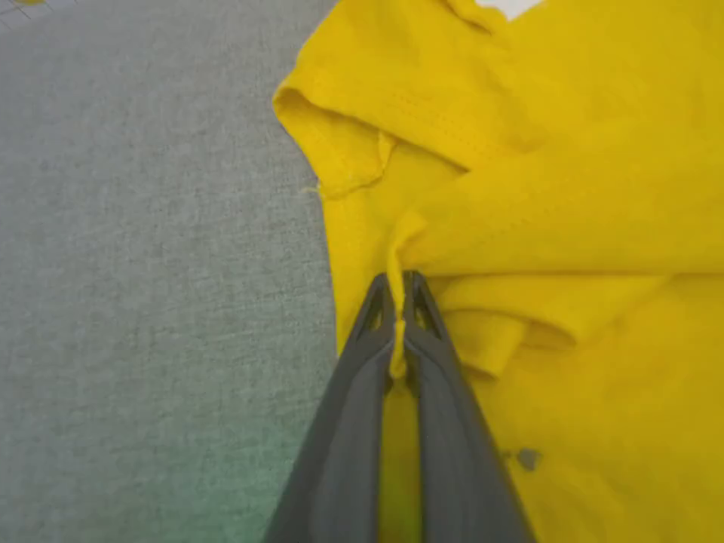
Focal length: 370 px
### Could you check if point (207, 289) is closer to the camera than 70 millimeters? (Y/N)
N

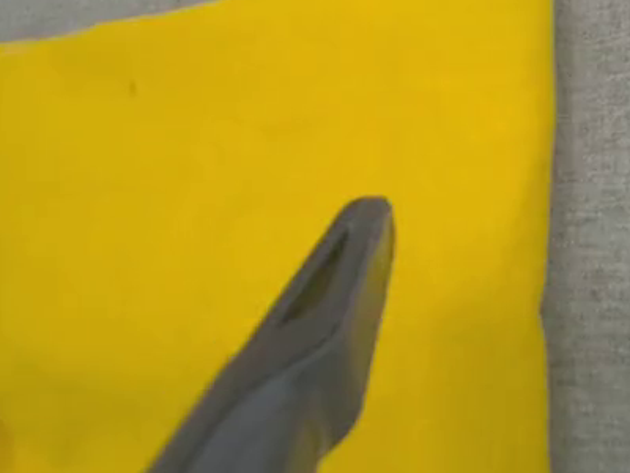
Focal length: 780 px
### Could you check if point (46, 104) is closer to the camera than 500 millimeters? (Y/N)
Y

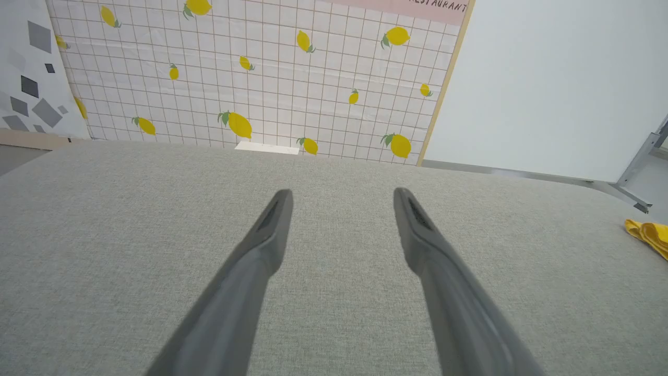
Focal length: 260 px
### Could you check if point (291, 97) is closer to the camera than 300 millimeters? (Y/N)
N

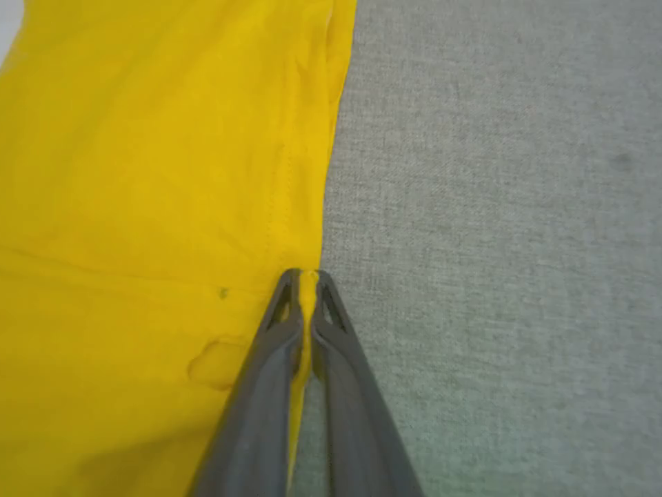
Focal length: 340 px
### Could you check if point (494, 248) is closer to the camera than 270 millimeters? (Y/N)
Y

